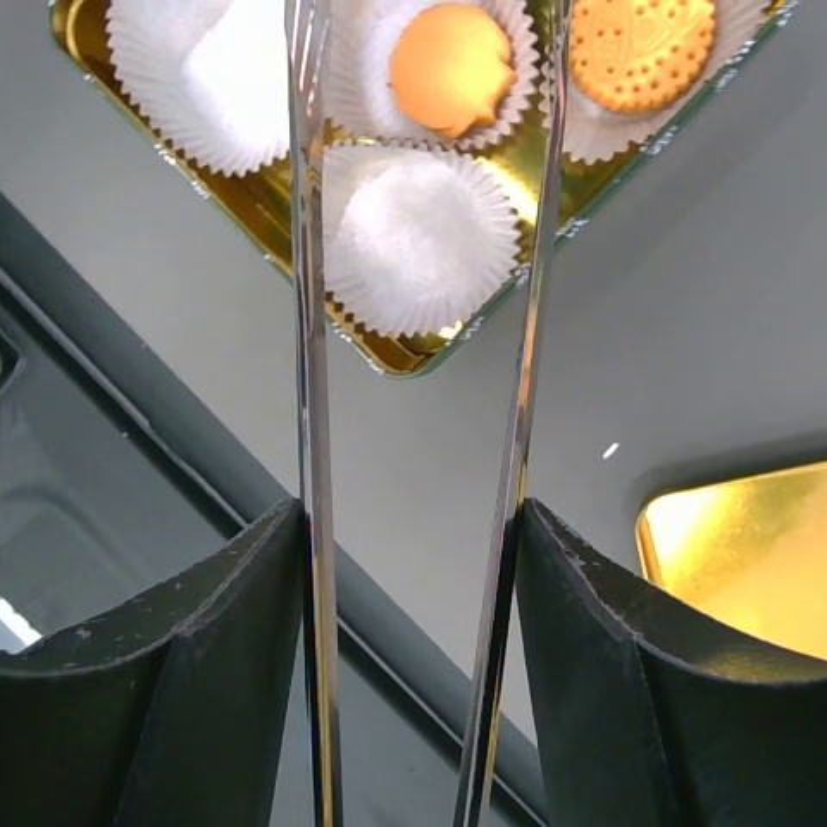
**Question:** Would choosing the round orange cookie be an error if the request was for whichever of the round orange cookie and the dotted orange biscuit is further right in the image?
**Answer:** Yes.

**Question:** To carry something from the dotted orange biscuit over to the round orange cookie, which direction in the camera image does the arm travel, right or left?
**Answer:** Left.

